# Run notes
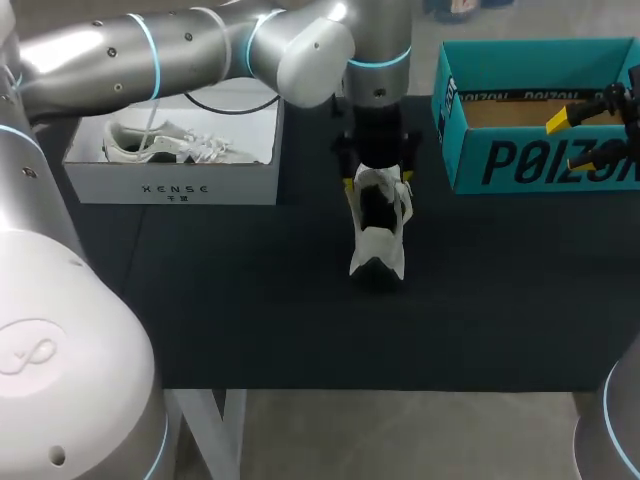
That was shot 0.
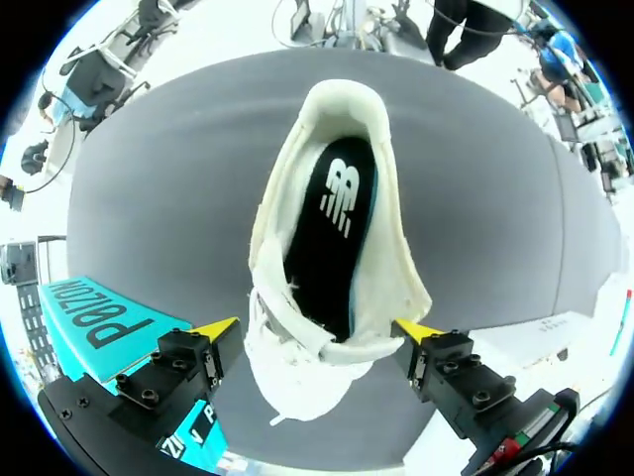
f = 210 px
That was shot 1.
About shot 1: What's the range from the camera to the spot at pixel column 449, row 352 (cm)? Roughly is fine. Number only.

6

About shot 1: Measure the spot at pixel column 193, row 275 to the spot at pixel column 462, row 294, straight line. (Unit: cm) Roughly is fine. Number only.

31

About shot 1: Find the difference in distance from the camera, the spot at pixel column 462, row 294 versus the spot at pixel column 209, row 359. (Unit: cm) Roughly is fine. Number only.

12

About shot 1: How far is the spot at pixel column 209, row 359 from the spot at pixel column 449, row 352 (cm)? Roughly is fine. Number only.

10

